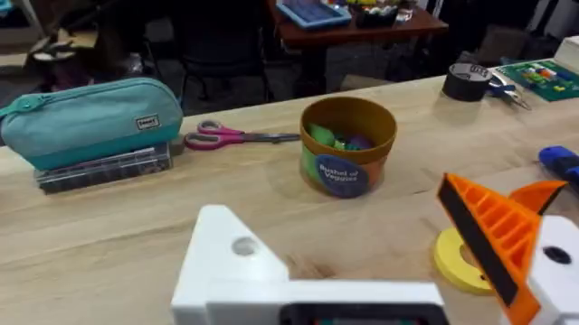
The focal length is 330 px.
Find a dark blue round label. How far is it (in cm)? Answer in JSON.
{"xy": [341, 173], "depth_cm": 45.5}
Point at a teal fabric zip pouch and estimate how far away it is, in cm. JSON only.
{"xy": [89, 119], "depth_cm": 51.5}
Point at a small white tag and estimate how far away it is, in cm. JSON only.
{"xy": [147, 122], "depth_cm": 54.6}
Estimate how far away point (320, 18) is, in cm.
139.0
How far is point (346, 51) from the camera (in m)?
3.49
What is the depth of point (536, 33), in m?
2.41
